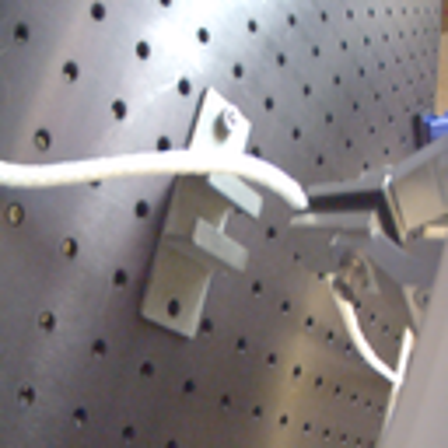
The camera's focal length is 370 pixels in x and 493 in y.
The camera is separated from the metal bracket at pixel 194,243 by 5.7 inches.
